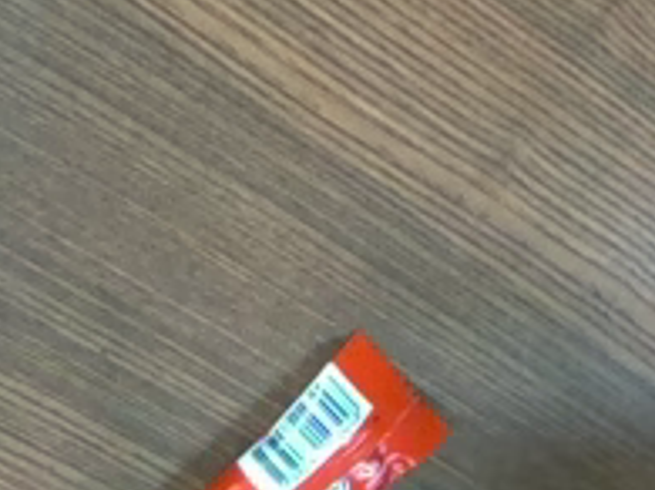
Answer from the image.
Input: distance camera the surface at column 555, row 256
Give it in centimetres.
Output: 27.3 cm
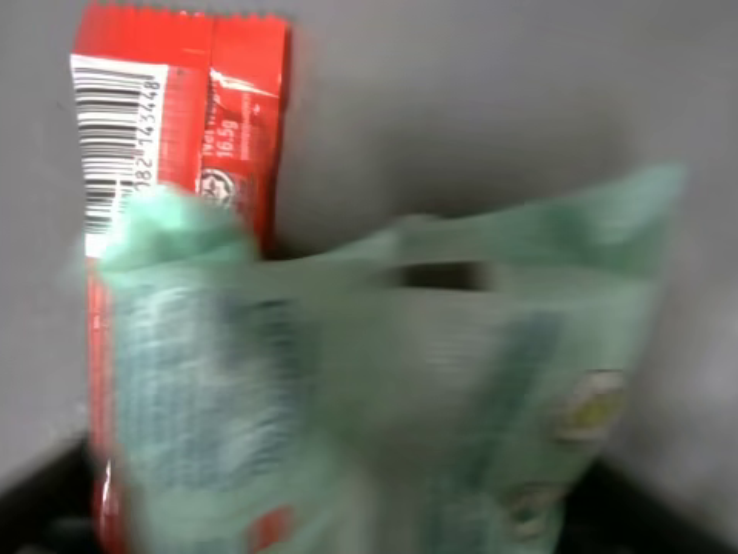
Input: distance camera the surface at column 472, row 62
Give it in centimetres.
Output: 10.8 cm
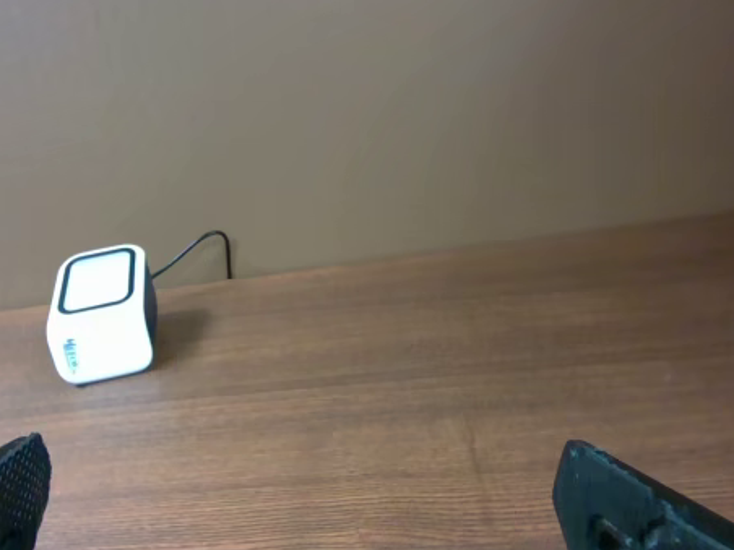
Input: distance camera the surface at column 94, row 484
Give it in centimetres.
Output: 34.7 cm
